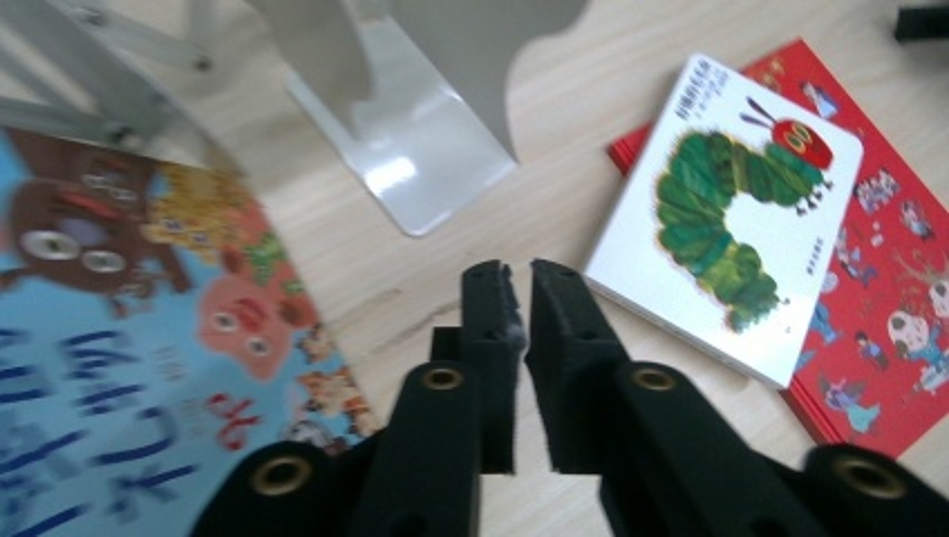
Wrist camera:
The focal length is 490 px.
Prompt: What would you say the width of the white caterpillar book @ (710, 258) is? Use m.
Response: Approximately 0.130 m

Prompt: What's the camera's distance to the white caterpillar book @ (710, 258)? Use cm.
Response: Approximately 28.3 cm

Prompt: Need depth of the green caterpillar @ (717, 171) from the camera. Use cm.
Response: Approximately 29.9 cm

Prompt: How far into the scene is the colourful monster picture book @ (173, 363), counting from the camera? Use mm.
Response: Approximately 180 mm

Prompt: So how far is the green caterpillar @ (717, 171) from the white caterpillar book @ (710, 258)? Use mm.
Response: Approximately 58 mm

